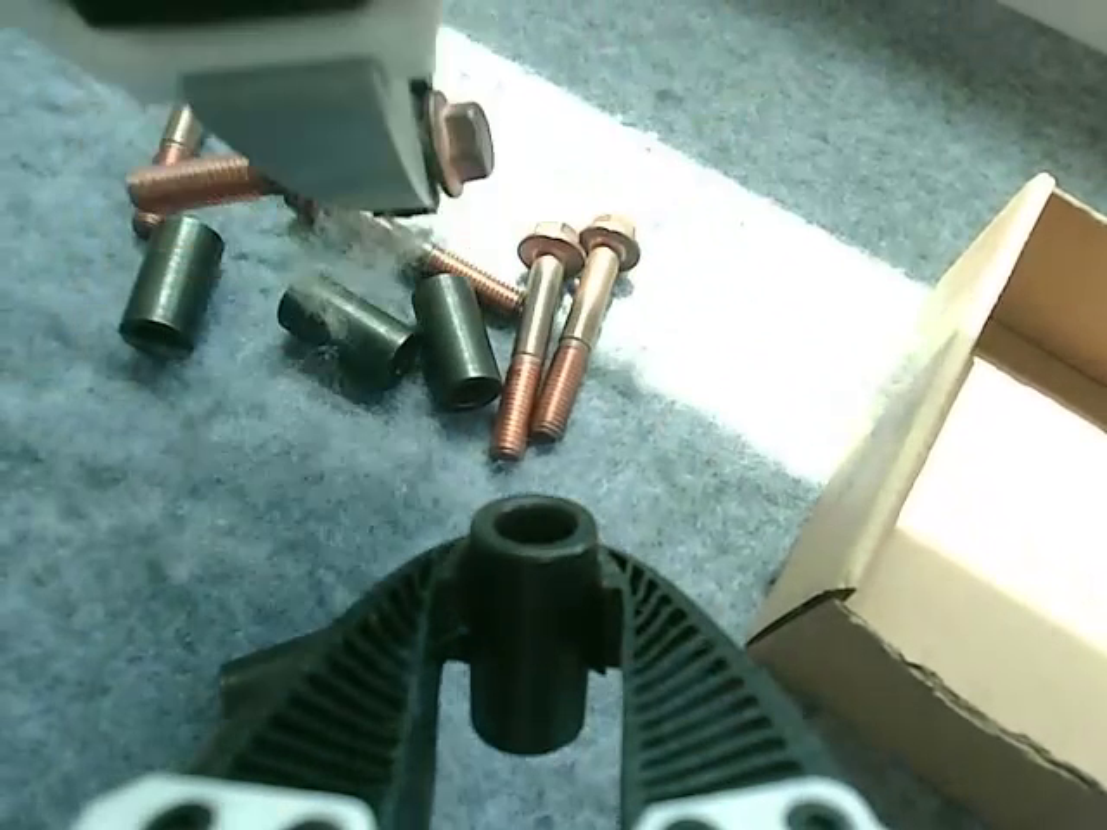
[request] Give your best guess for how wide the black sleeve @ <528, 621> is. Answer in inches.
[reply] Maybe 0.8in.
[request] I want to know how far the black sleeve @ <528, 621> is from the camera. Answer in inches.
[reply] 4.3in, roughly.
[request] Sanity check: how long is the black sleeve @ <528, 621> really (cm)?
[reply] Maybe 3.9cm.
